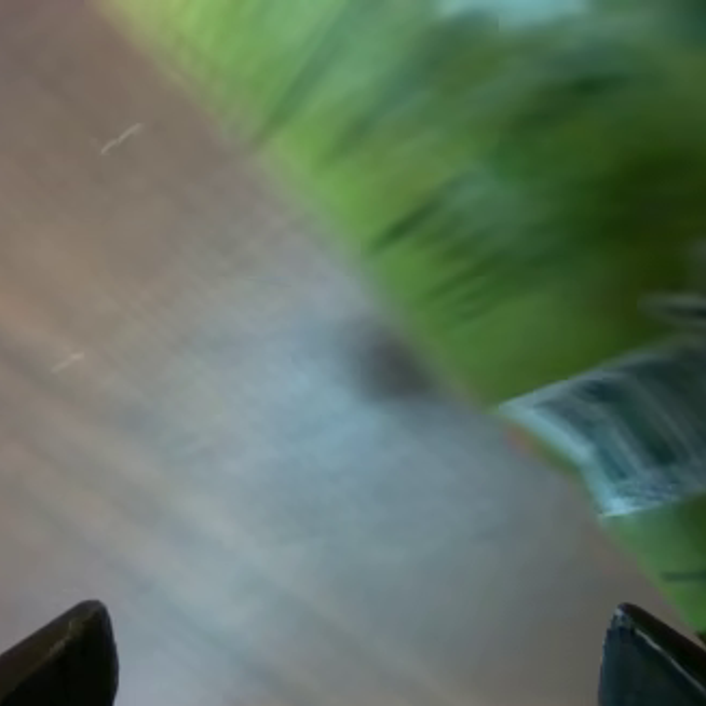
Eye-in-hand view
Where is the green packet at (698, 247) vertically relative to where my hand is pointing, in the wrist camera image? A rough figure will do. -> up by 5cm
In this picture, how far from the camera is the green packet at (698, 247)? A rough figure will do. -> 9cm
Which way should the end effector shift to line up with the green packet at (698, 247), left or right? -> right
